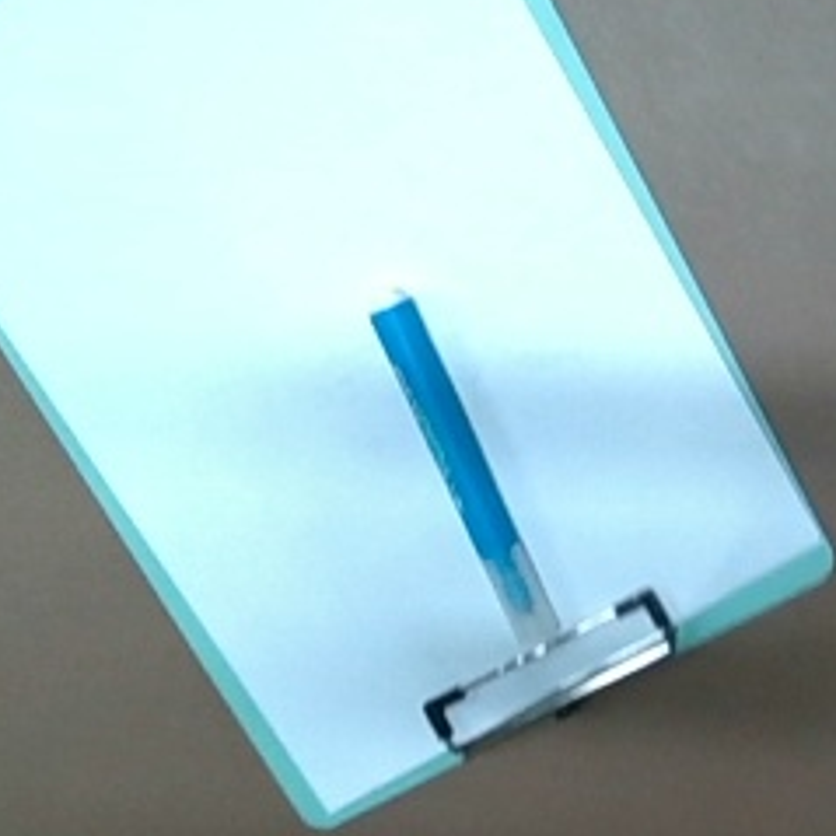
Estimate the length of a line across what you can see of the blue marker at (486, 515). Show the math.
True span: about 13.0 cm
Endpoints: (392, 307), (543, 641)
Span in the image = sqrt((543 - 392)^2 + (641 - 307)^2) = 367 px
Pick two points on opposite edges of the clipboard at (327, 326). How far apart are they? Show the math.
True span: about 22.1 cm
Endpoints: (86, 476), (624, 143)
Span in the image = sqrt((624 - 86)^2 + (476 - 143)^2) = 633 px
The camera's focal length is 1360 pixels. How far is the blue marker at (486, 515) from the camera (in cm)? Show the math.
Distance from the camera = focal length * true span / span in the image = 1360 * 13.0 / 367 = 48.2 cm
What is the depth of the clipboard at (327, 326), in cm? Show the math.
Distance from the camera = focal length * true span / span in the image = 1360 * 22.1 / 633 = 47.5 cm
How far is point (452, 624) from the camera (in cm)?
49.2
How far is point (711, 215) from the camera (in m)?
0.457
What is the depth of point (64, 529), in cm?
48.7
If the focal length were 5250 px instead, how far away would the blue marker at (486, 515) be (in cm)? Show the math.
Distance from the camera = focal length * true span / span in the image = 5250 * 13.0 / 367 = 186.0 cm
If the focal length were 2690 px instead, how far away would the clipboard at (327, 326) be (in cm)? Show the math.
Distance from the camera = focal length * true span / span in the image = 2690 * 22.1 / 633 = 93.9 cm
